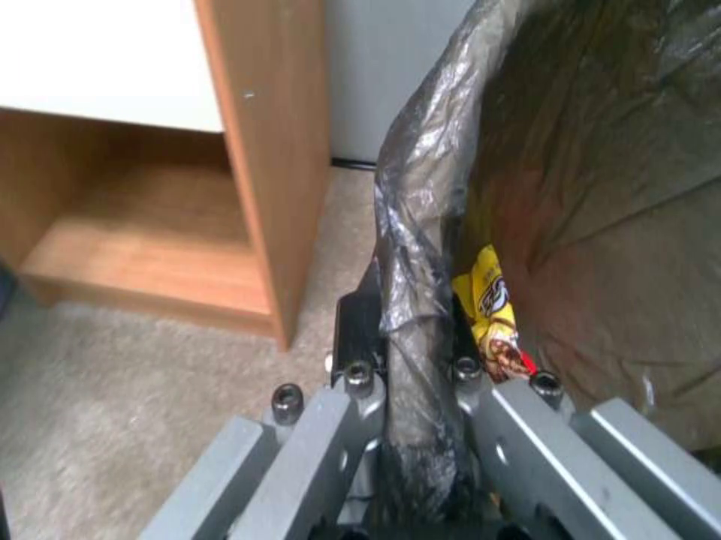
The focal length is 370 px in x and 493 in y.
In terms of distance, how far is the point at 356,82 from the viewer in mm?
630

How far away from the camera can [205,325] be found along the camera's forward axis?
0.574 m

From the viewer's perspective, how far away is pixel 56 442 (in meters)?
0.488

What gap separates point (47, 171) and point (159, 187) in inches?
6.09

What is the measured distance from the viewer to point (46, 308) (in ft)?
1.932

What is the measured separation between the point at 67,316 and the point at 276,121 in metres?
0.448

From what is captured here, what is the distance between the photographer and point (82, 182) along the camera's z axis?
2.039 ft

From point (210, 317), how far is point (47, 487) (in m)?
0.250

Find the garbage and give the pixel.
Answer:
(493, 307)

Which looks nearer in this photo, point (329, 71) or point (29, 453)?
point (29, 453)

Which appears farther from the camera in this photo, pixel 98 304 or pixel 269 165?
pixel 98 304

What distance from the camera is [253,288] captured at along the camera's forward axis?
52.3 cm

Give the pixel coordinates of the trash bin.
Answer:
(411,299)

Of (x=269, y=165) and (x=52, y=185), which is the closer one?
(x=269, y=165)

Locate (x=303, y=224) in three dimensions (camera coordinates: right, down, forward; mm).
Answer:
(-87, -57, 573)

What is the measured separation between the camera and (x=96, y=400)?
51.8cm

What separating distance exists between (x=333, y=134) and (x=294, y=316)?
0.297 meters

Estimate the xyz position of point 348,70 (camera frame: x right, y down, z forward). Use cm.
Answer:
(-1.9, -25.7, 61.9)

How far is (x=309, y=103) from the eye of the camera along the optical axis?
1.776 ft
